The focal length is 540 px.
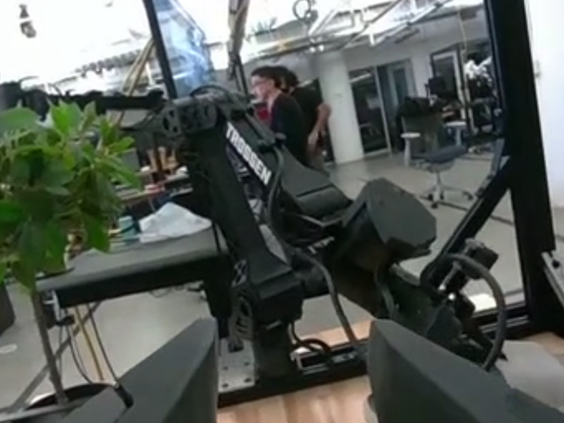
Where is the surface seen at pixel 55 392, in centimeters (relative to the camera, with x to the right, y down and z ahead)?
(-25.1, 20.0, 56.4)

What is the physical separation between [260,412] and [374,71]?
15.173 feet

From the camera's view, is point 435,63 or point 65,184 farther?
point 435,63

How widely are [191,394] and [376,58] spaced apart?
5.12 meters

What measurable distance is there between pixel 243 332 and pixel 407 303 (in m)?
0.27

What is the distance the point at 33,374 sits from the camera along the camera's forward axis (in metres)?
3.21

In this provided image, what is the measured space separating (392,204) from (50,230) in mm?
317

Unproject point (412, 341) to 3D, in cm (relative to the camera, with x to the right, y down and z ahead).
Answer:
(2.3, 2.3, 9.4)

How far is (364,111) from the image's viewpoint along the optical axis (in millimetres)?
5022

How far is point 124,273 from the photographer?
3.368ft

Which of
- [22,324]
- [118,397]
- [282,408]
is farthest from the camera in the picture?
[22,324]

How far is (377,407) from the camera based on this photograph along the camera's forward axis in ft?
0.32

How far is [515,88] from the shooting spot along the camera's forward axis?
667mm

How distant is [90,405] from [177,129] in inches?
25.49

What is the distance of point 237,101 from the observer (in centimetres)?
66.0

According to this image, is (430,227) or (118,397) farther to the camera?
(430,227)

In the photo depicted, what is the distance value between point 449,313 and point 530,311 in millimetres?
305

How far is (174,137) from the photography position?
2.298 ft

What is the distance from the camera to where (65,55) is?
4.05m

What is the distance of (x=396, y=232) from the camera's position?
1.556 feet

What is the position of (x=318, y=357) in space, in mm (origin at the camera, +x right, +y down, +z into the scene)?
(49, 203, 735)

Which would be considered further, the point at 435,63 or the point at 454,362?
the point at 435,63

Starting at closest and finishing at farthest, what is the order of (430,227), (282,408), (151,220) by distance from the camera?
(430,227) → (282,408) → (151,220)
